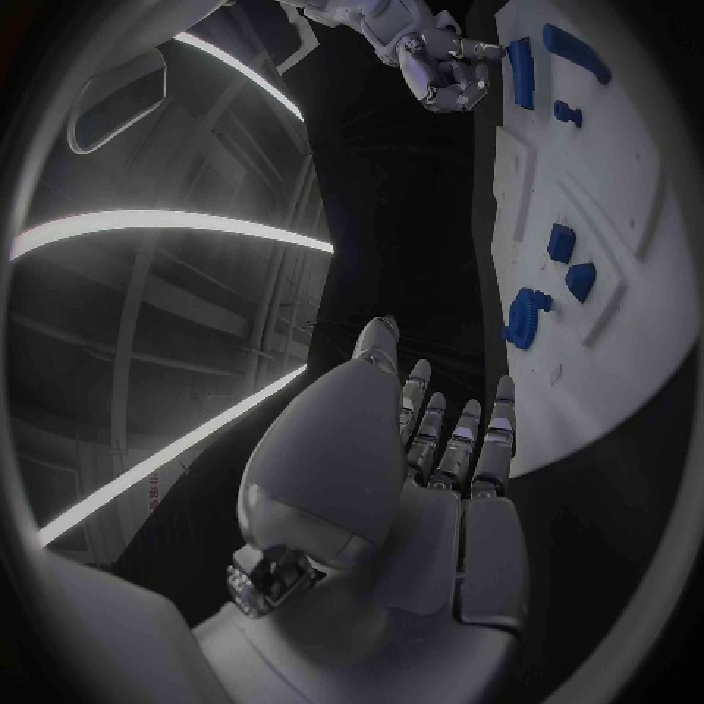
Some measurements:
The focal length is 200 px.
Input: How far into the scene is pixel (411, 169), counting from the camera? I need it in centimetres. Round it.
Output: 109
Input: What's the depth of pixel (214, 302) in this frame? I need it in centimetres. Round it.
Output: 214
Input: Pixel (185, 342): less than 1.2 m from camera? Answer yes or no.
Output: no
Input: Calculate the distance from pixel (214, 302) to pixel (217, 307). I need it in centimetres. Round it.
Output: 6
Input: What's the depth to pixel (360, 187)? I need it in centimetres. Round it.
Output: 134
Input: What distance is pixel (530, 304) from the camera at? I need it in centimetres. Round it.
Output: 16
